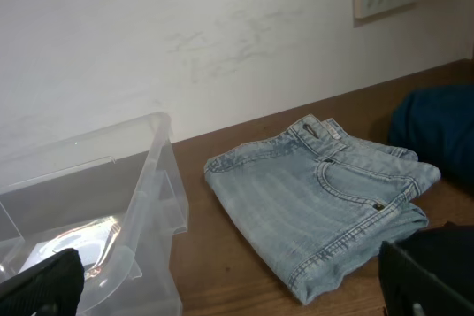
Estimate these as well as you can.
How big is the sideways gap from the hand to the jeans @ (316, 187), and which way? Right by 11.2 centimeters
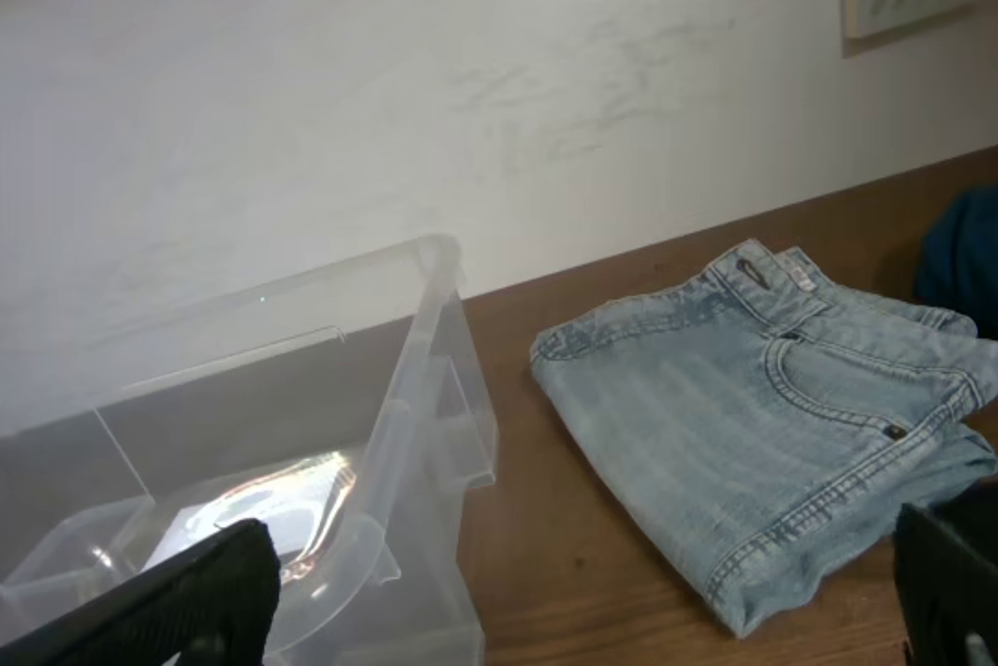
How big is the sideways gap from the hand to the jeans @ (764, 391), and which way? Right by 11.2 centimeters
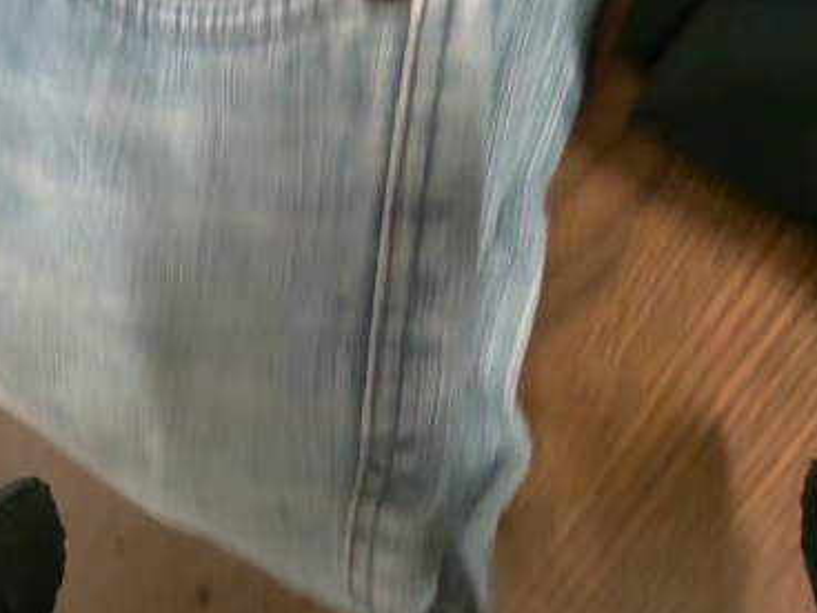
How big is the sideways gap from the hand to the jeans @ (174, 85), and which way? Left by 4.7 centimeters
